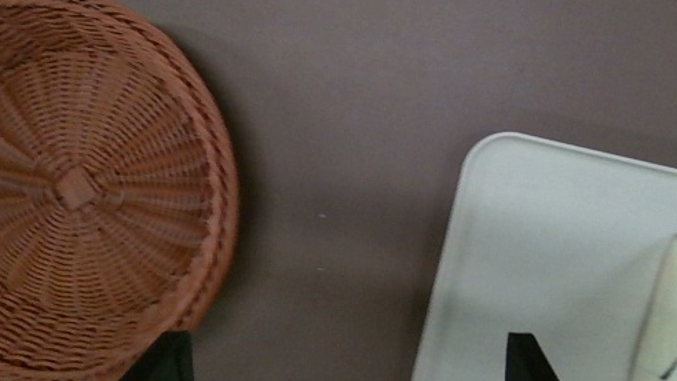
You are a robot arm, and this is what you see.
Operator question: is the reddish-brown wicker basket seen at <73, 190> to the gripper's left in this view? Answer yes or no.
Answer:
yes
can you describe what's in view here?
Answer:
a round reddish-brown wicker basket is on the left and a pale tray with rounded corners is on the right, both on a plain grey-brown surface. a whitish object is partly visible in the tray at the right edge. two dark gripper tips poke in at the bottom.
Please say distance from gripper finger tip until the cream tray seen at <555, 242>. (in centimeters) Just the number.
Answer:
27.6
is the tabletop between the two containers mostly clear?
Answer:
yes, it's bare apart from a couple of tiny specks.
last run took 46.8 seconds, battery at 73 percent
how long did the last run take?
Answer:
46.8 seconds
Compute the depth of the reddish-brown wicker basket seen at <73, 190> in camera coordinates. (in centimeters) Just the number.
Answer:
42.3
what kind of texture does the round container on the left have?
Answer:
it has a woven texture, with strands fanning out from the middle.
